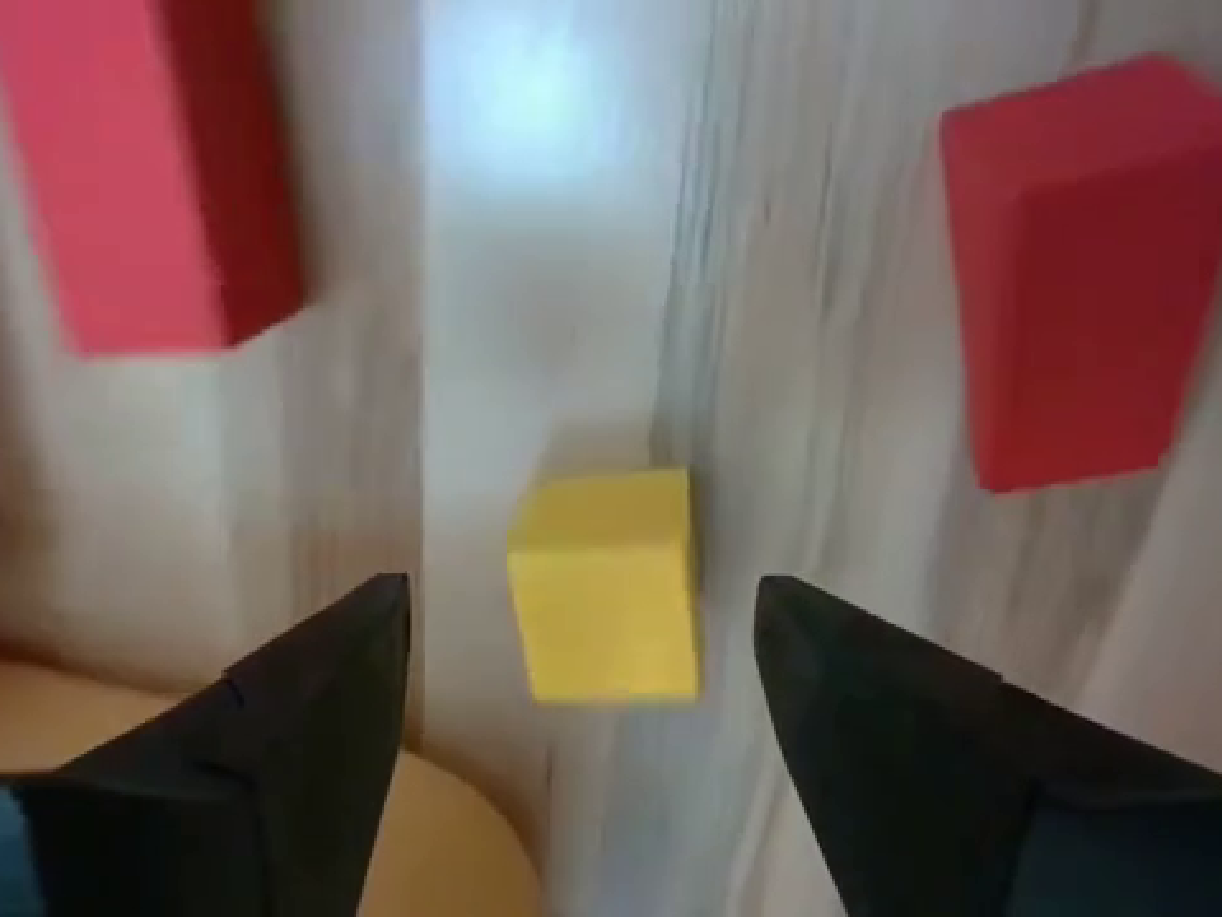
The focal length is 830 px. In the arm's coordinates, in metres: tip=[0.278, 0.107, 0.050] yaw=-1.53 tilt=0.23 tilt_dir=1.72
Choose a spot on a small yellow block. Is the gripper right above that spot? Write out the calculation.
Small yellow block: at (602, 584)
Spot straight below the gripper: (614, 523)
Offset right in the image ≈ -0.001 m
Offset up in the image ≈ -0.009 m
Image right, in the arm's axes = (cos(yaw), sin(yaw)) = (cos(-1.53), sin(-1.53)) = (0.041, -0.999)
Image up, in the arm's axes = (-sin(yaw), cos(yaw)) = (0.999, 0.041)
Move = offset right * image right + offset up * image up = -0.001 * (0.041, -0.999) + (-0.009) * (0.999, 0.041) = (-0.009, 0.001) m
New position = tip + move = (0.278, 0.107) + (-0.009, 0.001) = (0.269, 0.108) m
Length of the move = sqrt((-0.009)^2 + 0.001^2) = 0.009 m
Lined up (within 0.02 m)? 0.009 < 0.02, so yes
